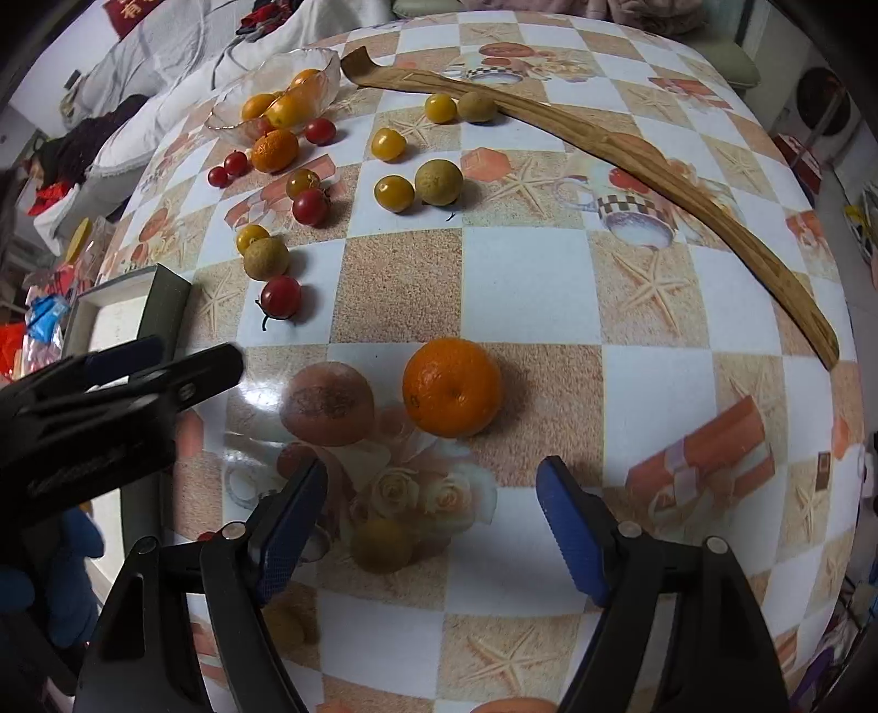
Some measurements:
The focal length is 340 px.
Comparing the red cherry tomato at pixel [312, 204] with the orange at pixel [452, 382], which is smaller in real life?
The red cherry tomato.
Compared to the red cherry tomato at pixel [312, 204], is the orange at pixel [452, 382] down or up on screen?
Down.
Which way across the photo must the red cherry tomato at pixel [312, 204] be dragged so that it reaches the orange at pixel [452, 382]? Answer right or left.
Right.
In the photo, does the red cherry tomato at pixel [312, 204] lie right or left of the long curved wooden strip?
Left.
